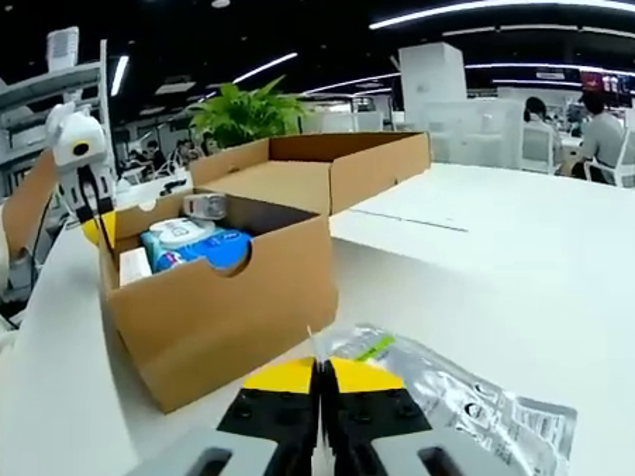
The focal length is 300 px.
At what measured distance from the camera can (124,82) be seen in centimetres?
363.5

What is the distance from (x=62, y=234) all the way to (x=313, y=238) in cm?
90.7

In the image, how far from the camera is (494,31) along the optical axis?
3.286 meters

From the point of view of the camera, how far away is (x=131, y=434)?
0.131m

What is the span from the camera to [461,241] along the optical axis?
35.7 cm

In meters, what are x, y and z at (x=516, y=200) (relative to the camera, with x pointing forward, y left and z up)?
(0.491, -0.395, 0.069)

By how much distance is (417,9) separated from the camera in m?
2.852

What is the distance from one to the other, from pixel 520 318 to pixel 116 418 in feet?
1.038

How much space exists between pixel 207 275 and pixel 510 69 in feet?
19.781

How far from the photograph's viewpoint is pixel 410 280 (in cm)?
28.7

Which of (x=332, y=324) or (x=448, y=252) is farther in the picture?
(x=448, y=252)

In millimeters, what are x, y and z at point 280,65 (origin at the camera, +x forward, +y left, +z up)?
(4504, 630, 2993)

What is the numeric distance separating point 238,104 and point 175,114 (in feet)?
16.021

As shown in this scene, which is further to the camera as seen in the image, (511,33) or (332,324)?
(511,33)

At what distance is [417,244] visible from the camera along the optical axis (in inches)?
14.43

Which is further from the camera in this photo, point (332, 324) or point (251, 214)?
point (251, 214)

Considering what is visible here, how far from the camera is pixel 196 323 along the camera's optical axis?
155 millimetres
